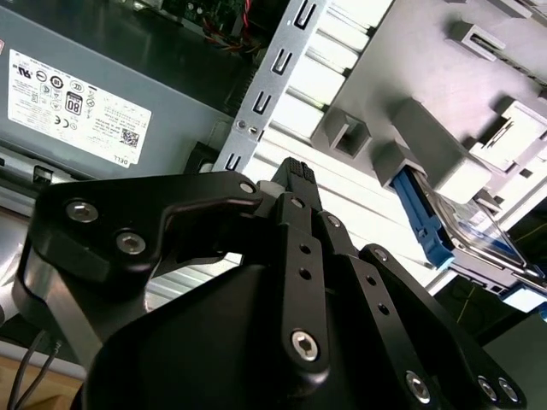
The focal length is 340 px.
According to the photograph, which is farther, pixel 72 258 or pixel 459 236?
pixel 459 236

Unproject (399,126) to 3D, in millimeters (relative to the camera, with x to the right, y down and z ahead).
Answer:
(123, -74, 327)

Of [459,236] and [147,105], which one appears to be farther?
[459,236]

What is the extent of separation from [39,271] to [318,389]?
0.064 m

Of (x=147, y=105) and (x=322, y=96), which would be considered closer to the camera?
(x=147, y=105)

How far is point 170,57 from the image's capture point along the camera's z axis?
8.65 inches

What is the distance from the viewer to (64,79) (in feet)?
0.600

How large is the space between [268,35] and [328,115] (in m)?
0.188

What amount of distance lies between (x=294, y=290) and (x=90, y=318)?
1.66 inches

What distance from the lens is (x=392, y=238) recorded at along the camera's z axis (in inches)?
16.98

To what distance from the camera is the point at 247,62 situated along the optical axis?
296mm

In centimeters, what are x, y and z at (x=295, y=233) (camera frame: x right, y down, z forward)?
(0.7, 0.9, 10.0)

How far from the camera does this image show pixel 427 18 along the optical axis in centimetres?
29.1

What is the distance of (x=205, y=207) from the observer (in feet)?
0.321

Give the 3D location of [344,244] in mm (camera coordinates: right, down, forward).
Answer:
(24, 14, 115)

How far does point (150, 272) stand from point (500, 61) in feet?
1.185

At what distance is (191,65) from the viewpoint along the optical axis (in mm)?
227

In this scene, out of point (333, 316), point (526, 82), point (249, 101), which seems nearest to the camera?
point (333, 316)

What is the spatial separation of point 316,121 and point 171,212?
0.289m

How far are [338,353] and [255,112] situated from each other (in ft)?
0.420

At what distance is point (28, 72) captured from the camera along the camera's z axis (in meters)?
0.182

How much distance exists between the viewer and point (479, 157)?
1.142ft

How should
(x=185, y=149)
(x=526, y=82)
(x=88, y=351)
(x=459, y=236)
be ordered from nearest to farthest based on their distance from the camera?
(x=88, y=351) → (x=185, y=149) → (x=459, y=236) → (x=526, y=82)
